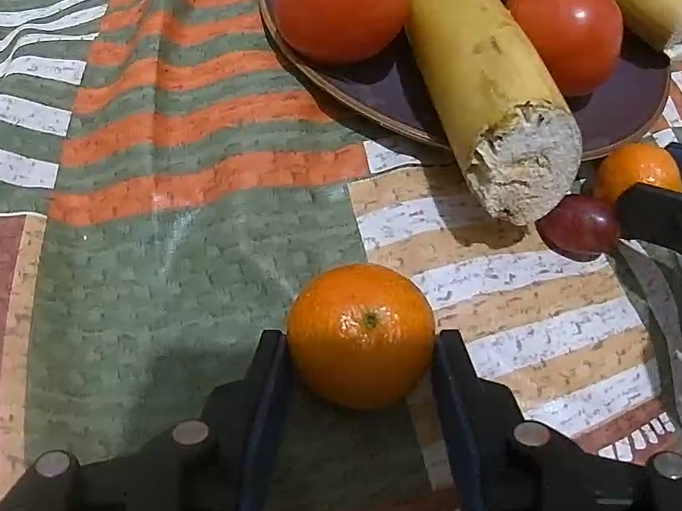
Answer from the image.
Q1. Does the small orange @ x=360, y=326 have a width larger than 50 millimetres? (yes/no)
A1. No.

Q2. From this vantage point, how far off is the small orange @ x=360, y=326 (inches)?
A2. 4.1

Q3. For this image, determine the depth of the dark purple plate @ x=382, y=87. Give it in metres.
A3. 0.165

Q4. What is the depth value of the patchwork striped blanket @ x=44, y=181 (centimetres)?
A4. 14.2

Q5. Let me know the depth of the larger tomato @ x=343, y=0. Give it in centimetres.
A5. 14.0

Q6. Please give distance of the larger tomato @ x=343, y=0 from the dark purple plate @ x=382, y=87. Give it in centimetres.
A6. 3.6

